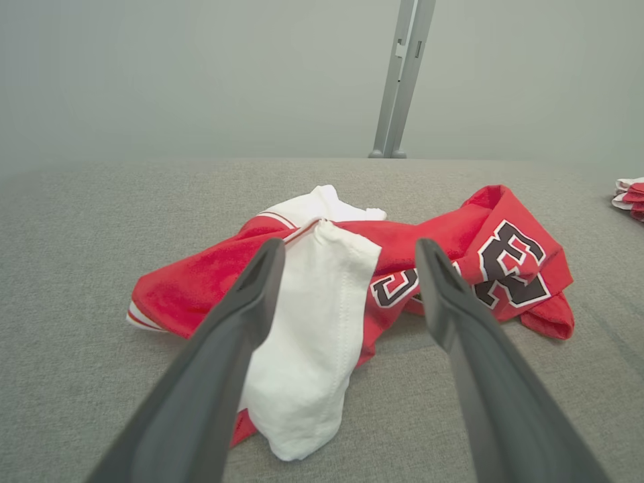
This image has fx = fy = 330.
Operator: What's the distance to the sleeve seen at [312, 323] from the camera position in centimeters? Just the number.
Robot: 19.4
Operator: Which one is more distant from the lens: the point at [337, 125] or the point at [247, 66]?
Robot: point at [337, 125]
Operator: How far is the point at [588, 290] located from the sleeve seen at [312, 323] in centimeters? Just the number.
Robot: 30.2
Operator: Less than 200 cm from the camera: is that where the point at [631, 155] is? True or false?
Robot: true
